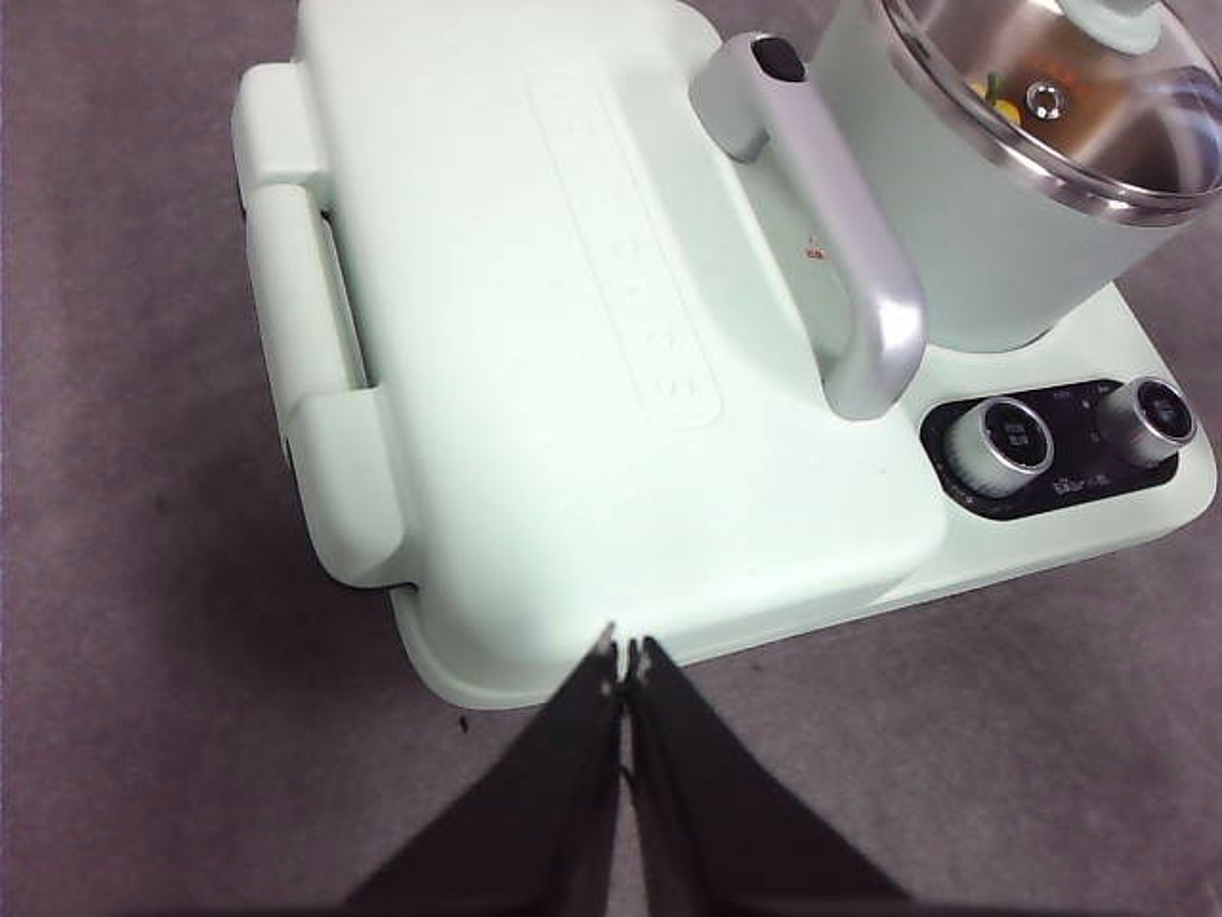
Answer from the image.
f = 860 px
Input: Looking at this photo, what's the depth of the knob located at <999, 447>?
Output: 12.3 in from the camera.
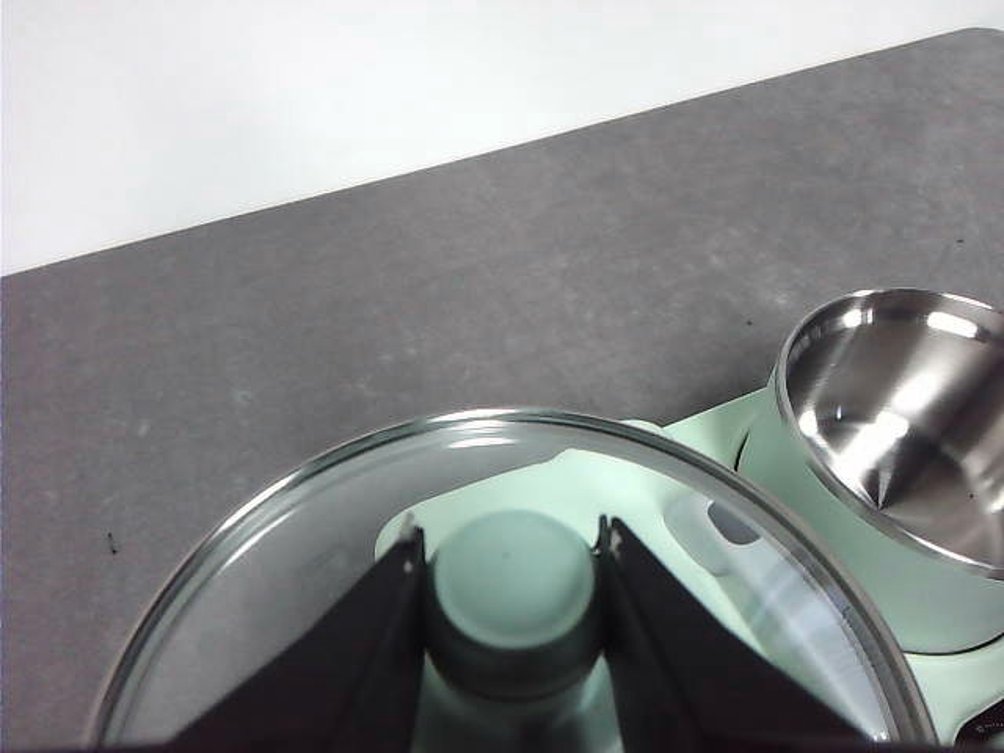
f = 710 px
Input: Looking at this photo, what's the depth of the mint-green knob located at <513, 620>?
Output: 4.2 in from the camera.
